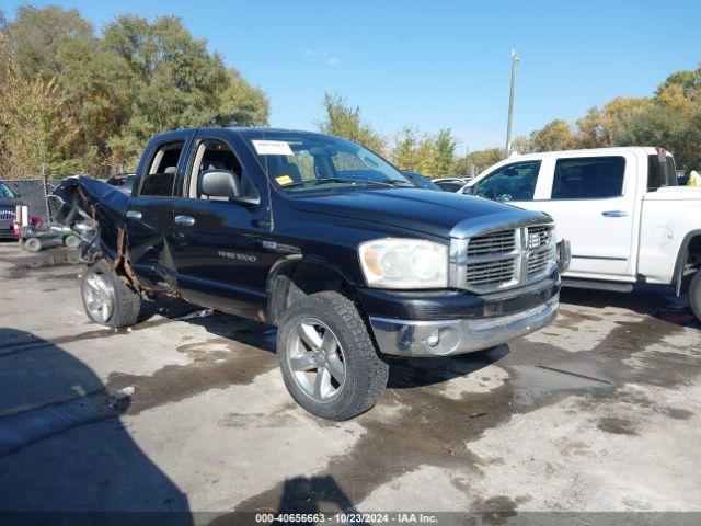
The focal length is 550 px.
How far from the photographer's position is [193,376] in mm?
4520

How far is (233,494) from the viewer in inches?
112

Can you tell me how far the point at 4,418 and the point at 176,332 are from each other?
2204 millimetres

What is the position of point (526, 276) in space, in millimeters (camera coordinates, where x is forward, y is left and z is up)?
(3738, -1202, -94)

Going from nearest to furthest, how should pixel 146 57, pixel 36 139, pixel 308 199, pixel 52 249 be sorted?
pixel 308 199 < pixel 52 249 < pixel 36 139 < pixel 146 57

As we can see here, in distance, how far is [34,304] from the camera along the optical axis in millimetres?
7176

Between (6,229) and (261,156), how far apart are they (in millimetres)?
12347

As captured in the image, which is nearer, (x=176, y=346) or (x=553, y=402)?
(x=553, y=402)

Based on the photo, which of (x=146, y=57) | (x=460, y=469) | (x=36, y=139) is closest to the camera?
(x=460, y=469)

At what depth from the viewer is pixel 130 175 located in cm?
973

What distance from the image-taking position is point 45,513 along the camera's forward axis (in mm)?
2648

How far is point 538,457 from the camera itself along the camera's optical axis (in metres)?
3.22

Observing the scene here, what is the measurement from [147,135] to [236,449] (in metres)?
31.7

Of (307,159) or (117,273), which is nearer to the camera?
(307,159)

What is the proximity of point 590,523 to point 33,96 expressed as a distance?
73.6ft

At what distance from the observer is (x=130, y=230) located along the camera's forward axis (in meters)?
5.27

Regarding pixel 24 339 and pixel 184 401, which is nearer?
pixel 184 401

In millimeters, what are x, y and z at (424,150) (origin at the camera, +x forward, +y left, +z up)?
(23734, -3210, 4875)

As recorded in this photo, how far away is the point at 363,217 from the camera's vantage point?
343 cm

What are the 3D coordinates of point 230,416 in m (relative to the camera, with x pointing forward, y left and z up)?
(3.76, 0.83, -1.06)

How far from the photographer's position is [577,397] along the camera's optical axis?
4.14m

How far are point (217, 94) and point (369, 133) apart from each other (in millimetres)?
14071

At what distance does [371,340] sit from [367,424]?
63 centimetres
